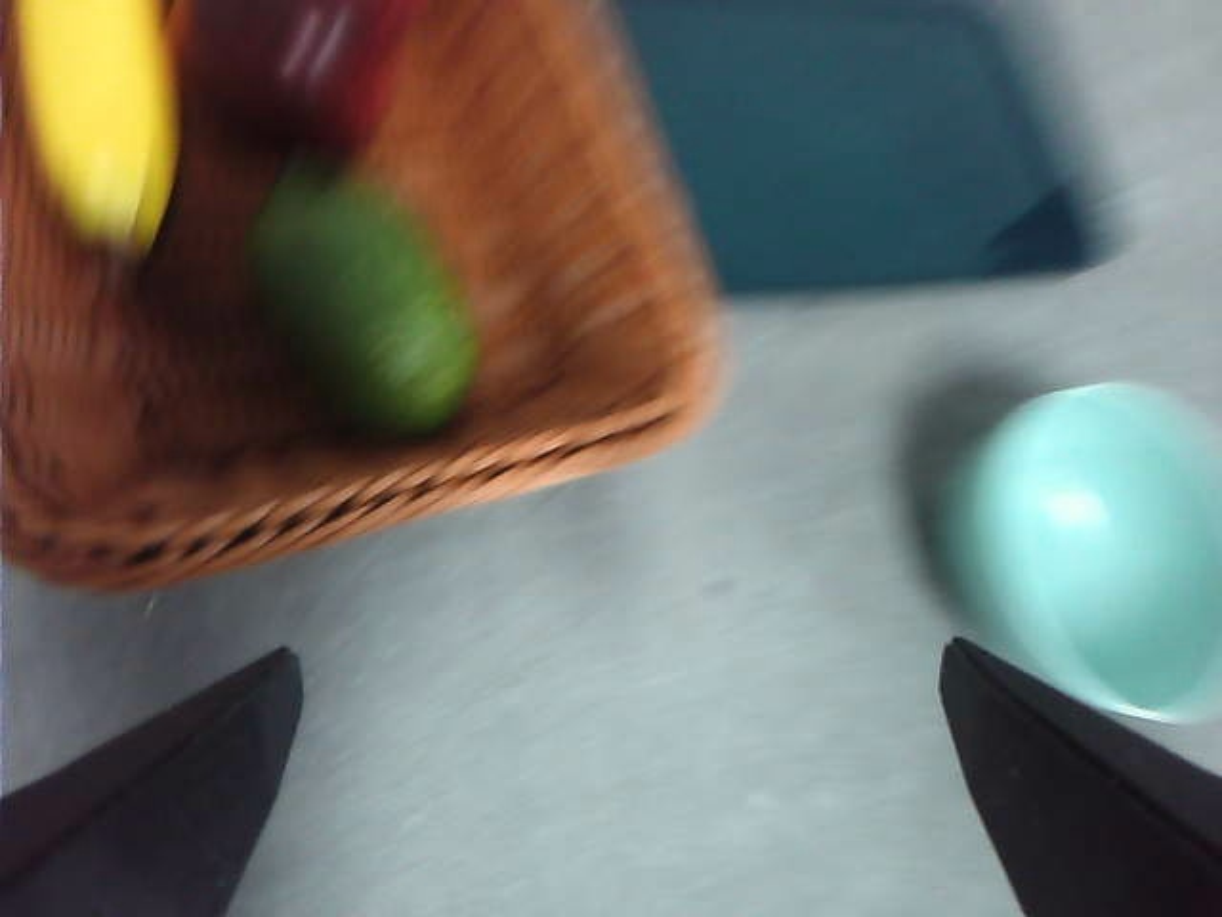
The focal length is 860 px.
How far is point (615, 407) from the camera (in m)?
0.248
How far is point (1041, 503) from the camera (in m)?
0.361
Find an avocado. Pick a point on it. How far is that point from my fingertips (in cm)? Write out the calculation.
Where the fingertips would meet: pixel (632, 667), depth ≈ 12.3 cm
Avocado: pixel (365, 325), depth ≈ 22.6 cm
Forward = object depth − fingertip depth = 22.6 − 12.3 = 10.3 cm
Right of the fingertips ≈ -6.8 cm
Down from the fingertips ≈ -6.4 cm
Straight-line distance = √(forward² + right² + down²) = √(10.3² + (-6.8)² + (-6.4)²) = 13.9 cm
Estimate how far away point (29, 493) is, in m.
0.189
